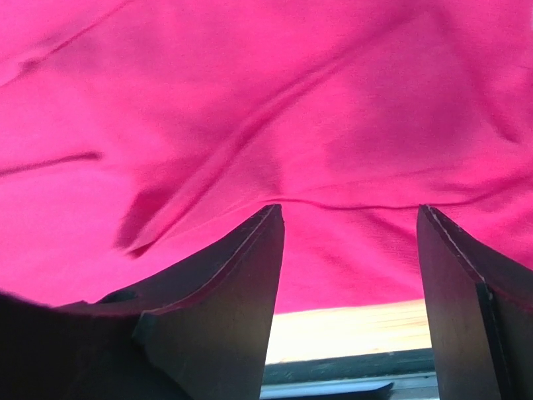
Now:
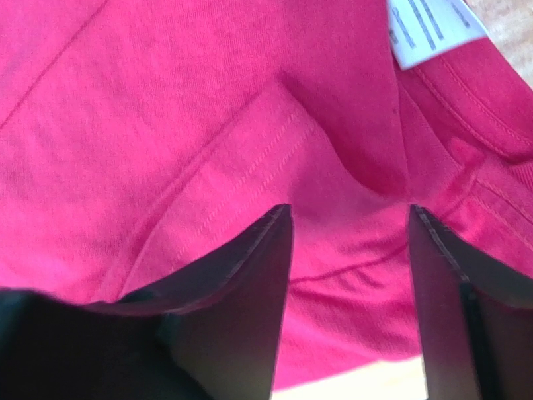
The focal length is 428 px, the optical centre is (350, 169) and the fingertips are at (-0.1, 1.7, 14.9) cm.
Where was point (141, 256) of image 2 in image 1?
[245, 149]
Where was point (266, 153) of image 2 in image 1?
[397, 78]
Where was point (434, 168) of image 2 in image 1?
out of view
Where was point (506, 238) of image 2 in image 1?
out of view
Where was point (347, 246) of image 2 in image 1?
[433, 184]
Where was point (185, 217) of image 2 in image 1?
[296, 122]
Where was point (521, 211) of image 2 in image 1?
out of view
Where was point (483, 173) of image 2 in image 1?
out of view
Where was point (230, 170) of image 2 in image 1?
[356, 86]
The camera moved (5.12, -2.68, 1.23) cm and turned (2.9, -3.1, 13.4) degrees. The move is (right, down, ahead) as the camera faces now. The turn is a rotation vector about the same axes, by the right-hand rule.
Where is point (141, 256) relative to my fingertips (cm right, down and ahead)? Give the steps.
Match in image 1: (245, 149)
Lens distortion: small
Without the rotation = (245, 149) rotated by (-2.9, 3.1, -13.4) degrees = (270, 193)
Parallax in x = 270 - 141 = 129 px
Pixels from centre = 270 - 350 = -80 px
Depth = (focal length * move right - pixels from centre * move ahead) / parallax = (428 * 5.12 - (-80) * 1.23) / 129 = (2191.36 - (-98.4)) / 129 = 2289.76 / 129 = 17.8 cm
Right of the camera = (x - centre x) * depth / focal length = (141 - 350) * 17.8 / 428 = -8.7 cm
Down from the camera = (y - centre y) * depth / focal length = (256 - 169) * 17.8 / 428 = 3.6 cm
Offset = (right, down, depth) - fingertips = (-8.7, 3.6, 17.8) - (-0.1, 1.7, 14.9) = (-8.6, 1.9, 2.9) cm
Would the fingertips close on that exact spot? no
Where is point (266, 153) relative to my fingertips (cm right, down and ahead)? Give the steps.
Match in image 1: (397, 78)
Lens distortion: small
Without the rotation = (397, 78) rotated by (-2.9, 3.1, -13.4) degrees = (400, 89)
Parallax in x = 400 - 266 = 134 px
Pixels from centre = 400 - 350 = 50 px
Depth = (focal length * move right - pixels from centre * move ahead) / parallax = (428 * 5.12 - 50 * 1.23) / 134 = (2191.36 - 61.5) / 134 = 2129.86 / 134 = 15.9 cm
Right of the camera = (x - centre x) * depth / focal length = (266 - 350) * 15.9 / 428 = -3.1 cm
Down from the camera = (y - centre y) * depth / focal length = (153 - 169) * 15.9 / 428 = -0.6 cm
Offset = (right, down, depth) - fingertips = (-3.1, -0.6, 15.9) - (-0.1, 1.7, 14.9) = (-3.0, -2.3, 1.0) cm
Would the fingertips close on that exact spot? no
